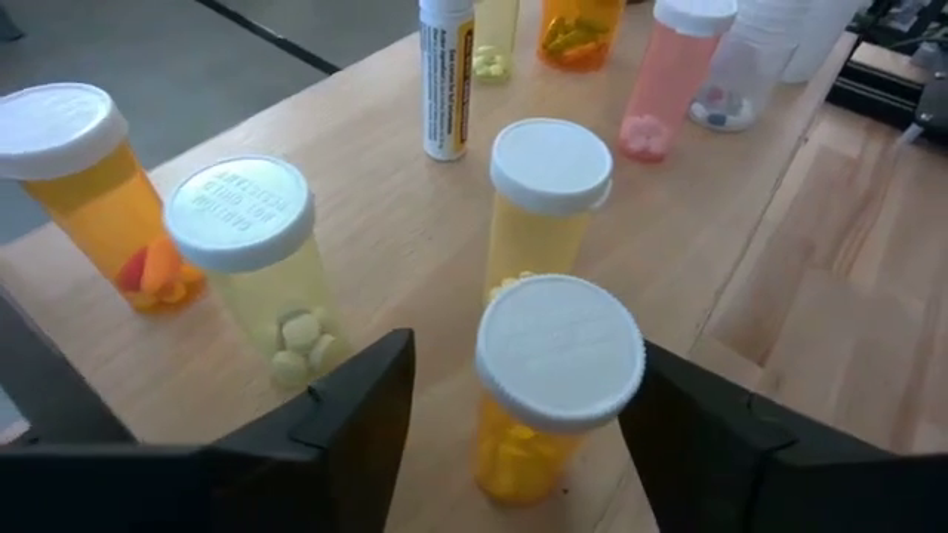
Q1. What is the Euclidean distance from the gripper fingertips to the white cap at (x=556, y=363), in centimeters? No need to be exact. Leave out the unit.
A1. 4

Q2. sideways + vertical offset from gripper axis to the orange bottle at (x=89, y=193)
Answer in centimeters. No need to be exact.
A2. left by 10 and up by 3

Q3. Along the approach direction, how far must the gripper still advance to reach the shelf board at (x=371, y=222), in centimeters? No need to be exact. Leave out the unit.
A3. 7

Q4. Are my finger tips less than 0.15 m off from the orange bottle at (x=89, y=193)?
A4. Yep

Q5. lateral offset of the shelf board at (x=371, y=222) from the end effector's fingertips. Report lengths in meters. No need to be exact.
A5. left by 0.05

